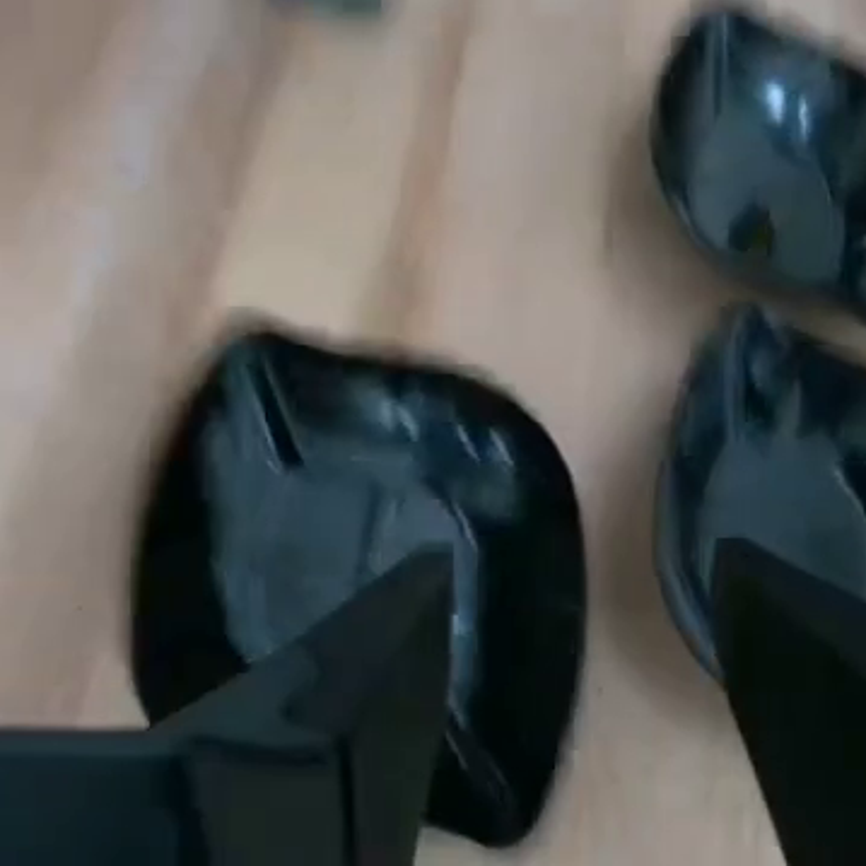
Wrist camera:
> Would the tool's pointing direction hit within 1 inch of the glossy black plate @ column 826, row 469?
No.
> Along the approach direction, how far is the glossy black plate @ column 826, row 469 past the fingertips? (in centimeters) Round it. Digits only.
6
